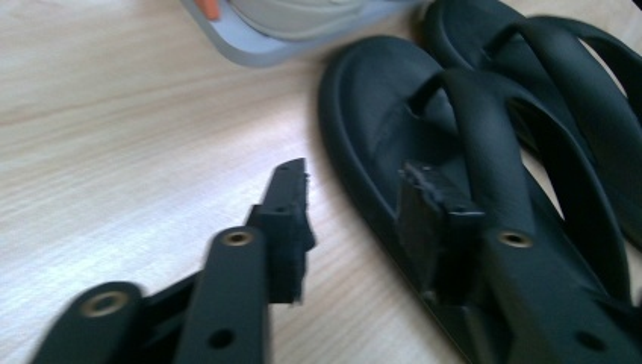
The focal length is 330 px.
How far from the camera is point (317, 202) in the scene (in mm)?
178

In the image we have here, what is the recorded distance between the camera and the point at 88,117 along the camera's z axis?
157 millimetres

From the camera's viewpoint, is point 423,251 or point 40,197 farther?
point 40,197

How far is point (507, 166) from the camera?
152mm

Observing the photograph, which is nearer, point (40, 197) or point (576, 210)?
point (40, 197)

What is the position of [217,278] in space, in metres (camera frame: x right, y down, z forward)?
(-0.020, 0.018, 0.062)

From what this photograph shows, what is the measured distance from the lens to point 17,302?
0.124 m

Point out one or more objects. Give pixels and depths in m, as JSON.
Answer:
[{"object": "small shoe rack", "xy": [258, 46], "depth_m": 0.190}]

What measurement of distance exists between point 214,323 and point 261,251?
20 millimetres

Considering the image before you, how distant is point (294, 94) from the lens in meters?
0.200

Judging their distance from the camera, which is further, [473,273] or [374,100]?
[374,100]

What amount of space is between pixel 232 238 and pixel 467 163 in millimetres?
124

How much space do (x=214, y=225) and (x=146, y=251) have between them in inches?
1.20

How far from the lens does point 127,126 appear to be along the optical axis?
0.529ft

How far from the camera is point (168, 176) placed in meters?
0.158

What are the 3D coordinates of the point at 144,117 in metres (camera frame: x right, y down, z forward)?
(-0.089, -0.033, 0.165)

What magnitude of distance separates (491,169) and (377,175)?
5.4 cm

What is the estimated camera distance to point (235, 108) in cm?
18.4
